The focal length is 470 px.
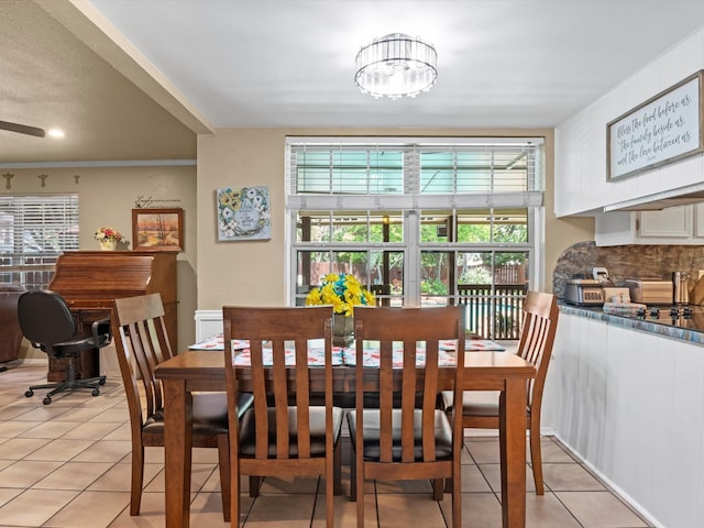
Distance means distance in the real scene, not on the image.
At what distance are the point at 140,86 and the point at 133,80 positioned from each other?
0.09 m

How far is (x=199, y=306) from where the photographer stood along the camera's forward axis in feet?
12.3

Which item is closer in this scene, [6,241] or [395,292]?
[395,292]

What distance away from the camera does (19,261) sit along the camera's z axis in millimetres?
5688

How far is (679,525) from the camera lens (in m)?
2.00

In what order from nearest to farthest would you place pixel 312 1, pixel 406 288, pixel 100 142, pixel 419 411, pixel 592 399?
pixel 312 1, pixel 419 411, pixel 592 399, pixel 406 288, pixel 100 142

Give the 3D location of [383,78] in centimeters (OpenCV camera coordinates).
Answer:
(15, -89, 224)

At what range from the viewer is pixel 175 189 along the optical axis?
18.1 ft

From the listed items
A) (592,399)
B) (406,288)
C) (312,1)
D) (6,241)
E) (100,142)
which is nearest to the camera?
(312,1)

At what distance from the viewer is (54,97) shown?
339 cm

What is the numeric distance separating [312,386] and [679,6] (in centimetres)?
224

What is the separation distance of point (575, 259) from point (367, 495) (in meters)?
2.44

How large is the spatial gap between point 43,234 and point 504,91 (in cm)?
548

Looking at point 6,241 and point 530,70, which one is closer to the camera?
point 530,70

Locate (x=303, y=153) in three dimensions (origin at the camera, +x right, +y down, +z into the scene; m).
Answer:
(-0.41, -0.93, 3.91)

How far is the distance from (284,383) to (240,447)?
1.14ft

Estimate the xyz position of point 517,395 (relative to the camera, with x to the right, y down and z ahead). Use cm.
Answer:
(71, 57, 201)

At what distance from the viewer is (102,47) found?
224 cm

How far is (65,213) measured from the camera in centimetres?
563

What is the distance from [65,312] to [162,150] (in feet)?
6.36

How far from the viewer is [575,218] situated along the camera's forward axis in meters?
3.69

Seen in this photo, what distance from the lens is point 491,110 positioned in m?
3.32

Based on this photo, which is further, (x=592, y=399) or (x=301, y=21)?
(x=592, y=399)
